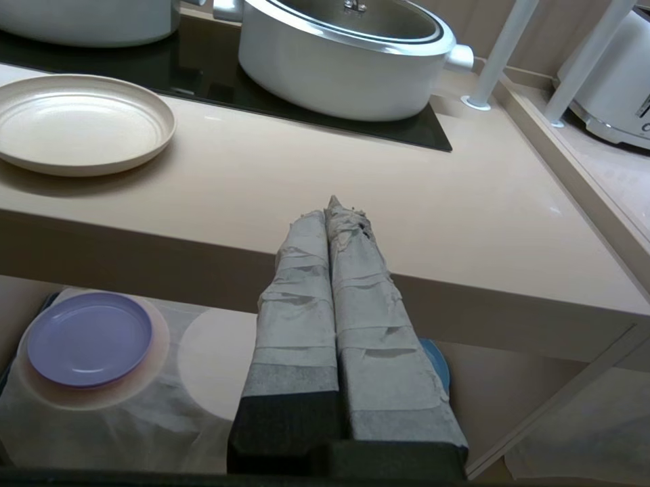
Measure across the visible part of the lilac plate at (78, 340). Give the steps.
Physical size ~ 19.2 cm
Opposite edges: (28, 340), (150, 340)
Apparent size = 150 - 28 = 122 px
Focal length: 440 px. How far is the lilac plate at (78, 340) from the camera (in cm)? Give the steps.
Distance = focal length * physical size / apparent size = 440 * 19.2 / 122 = 69.2 cm
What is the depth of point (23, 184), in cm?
39.5
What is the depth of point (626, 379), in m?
0.71
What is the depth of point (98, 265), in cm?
40.8
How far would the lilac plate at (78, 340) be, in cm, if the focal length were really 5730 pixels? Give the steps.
Distance = focal length * physical size / apparent size = 5730 * 19.2 / 122 = 901.8 cm
